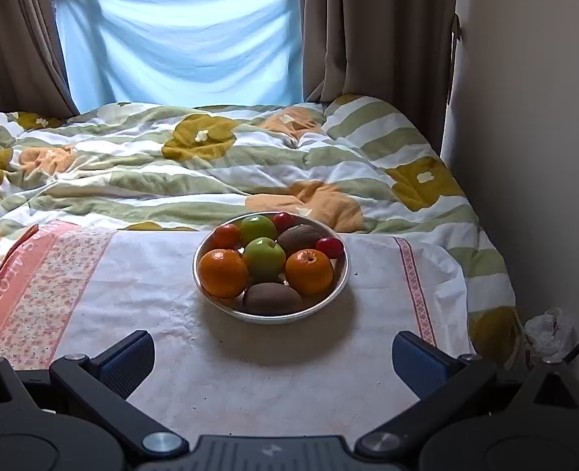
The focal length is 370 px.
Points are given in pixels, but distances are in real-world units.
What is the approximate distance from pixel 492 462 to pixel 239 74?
173.2 cm

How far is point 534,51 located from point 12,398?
3.906 feet

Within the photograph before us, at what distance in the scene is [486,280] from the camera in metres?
0.69

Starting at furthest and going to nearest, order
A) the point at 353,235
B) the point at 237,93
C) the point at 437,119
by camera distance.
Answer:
the point at 237,93 > the point at 437,119 > the point at 353,235

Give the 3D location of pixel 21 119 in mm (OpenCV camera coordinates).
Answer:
(-1178, -527, 1281)

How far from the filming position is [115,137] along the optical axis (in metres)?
1.23

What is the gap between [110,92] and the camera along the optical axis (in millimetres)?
1587

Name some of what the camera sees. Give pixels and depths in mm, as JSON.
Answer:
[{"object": "white bowl", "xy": [342, 284], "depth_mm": 441}, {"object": "white cloth", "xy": [275, 369], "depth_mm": 389}, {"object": "rumpled duvet", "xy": [175, 179], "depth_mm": 1009}, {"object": "green apple", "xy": [264, 257], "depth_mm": 452}, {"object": "kiwi", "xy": [271, 299], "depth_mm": 416}]

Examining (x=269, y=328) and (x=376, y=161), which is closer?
(x=269, y=328)

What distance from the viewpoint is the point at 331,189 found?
3.182 feet

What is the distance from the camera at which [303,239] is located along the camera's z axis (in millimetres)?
493

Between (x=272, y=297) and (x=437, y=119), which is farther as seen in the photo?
(x=437, y=119)

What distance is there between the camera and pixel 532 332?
2.417ft

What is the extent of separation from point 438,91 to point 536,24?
631 millimetres

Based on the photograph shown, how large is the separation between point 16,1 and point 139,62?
70.8 centimetres

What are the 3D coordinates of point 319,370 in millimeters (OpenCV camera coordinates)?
(34, 147, 389)

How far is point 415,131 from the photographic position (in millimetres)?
1153

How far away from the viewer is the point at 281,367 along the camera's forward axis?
392mm
